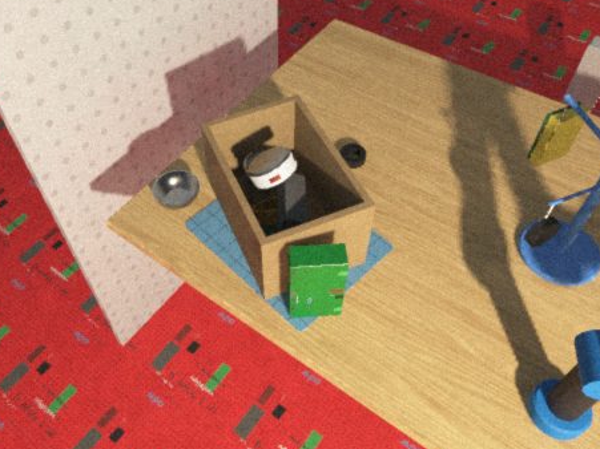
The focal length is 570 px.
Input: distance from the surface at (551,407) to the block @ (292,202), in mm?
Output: 491
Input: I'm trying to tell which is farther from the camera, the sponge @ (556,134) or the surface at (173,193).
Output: surface at (173,193)
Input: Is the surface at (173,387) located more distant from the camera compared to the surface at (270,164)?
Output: Yes
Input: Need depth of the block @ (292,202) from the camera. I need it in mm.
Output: 970
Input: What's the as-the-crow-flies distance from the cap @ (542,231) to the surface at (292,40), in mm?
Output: 2185
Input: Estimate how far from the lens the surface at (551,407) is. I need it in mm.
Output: 879
